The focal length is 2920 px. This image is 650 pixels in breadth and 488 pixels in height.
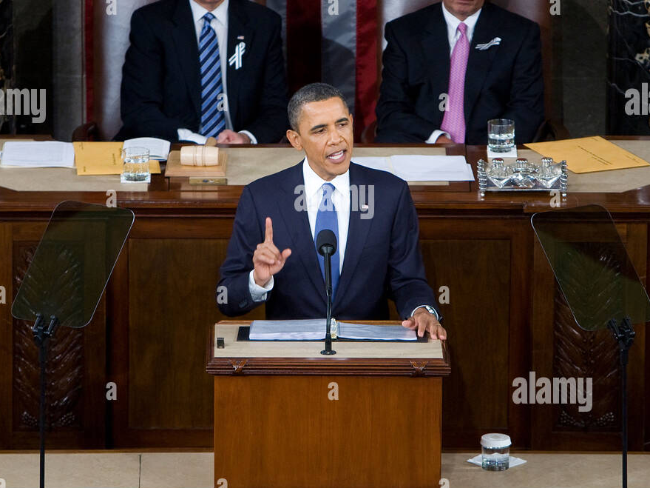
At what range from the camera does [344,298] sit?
796 centimetres

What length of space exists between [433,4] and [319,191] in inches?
169

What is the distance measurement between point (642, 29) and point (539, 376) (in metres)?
3.63

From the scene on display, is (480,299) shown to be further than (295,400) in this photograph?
Yes

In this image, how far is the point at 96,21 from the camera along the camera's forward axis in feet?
41.2

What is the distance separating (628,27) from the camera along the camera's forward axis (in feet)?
41.1

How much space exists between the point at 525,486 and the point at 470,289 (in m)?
2.73

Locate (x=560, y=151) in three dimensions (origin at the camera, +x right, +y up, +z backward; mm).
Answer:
(831, 326, -10278)

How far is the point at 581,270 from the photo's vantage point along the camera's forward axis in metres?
6.67

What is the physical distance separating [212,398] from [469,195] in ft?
3.46

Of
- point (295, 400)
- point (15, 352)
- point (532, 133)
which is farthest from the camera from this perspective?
point (532, 133)

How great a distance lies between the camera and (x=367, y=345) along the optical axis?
635 cm

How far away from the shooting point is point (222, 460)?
6151 mm

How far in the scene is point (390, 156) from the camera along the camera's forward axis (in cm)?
1015

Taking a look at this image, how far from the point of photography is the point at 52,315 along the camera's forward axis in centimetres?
596

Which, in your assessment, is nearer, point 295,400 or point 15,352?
point 295,400

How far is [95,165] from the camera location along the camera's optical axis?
9.91 m

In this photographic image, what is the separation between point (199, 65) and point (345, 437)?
596 centimetres

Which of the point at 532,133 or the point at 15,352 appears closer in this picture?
the point at 15,352

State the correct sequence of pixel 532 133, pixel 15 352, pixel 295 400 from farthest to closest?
pixel 532 133
pixel 15 352
pixel 295 400

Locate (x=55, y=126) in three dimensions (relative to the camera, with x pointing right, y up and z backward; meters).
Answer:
(-1.30, 0.57, -14.13)

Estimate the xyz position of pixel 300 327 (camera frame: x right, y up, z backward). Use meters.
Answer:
(-0.06, -0.19, -6.61)

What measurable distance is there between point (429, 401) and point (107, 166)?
393 centimetres
